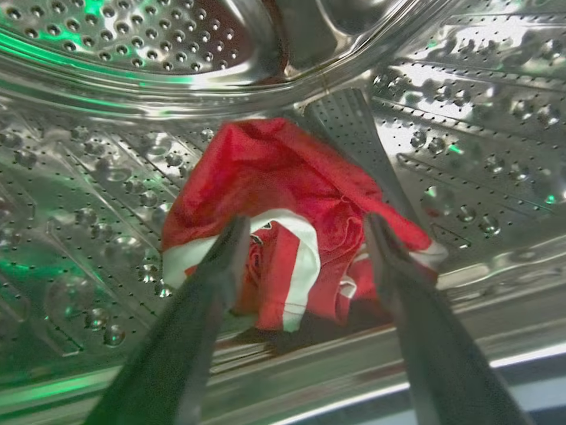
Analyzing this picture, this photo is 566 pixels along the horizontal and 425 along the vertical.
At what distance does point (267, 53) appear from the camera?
307 millimetres

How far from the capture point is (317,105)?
0.309 m

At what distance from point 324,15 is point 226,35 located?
10.0 cm

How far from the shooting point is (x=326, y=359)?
142 millimetres

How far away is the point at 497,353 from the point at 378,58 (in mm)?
296

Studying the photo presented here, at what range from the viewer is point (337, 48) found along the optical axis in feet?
1.009

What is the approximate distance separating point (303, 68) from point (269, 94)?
50mm

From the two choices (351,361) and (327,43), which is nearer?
(351,361)

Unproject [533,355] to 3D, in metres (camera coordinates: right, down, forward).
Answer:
(0.104, 0.060, 0.110)

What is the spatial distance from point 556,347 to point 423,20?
0.988 ft

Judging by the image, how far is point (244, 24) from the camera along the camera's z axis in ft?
0.929

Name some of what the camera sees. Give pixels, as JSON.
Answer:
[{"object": "crumpled red jersey", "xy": [285, 171]}, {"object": "perforated steel drum", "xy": [527, 148]}]

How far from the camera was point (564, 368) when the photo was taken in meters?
0.104

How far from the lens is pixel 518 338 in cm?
11.5

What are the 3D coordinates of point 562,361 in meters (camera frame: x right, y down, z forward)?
(0.113, 0.061, 0.104)

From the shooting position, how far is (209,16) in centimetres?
27.3
